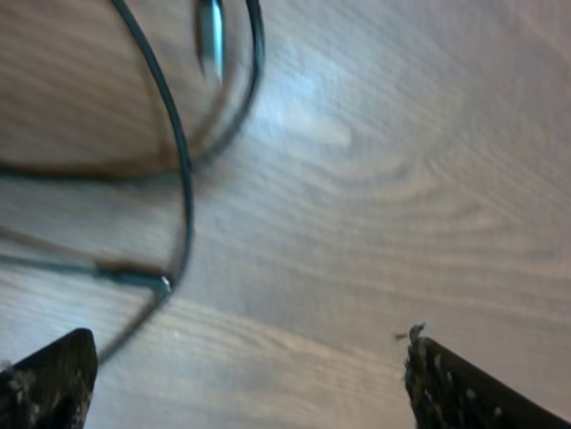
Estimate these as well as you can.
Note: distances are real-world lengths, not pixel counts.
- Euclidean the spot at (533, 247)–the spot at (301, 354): 17.5 cm.
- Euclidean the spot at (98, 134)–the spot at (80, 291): 8.3 cm.
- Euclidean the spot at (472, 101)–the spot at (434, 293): 12.5 cm.
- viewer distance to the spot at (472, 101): 21.7 cm.
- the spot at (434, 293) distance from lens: 26.6 cm.
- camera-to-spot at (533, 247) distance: 27.6 cm.
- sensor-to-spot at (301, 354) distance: 25.4 cm.
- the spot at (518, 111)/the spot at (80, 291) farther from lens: The spot at (518, 111).
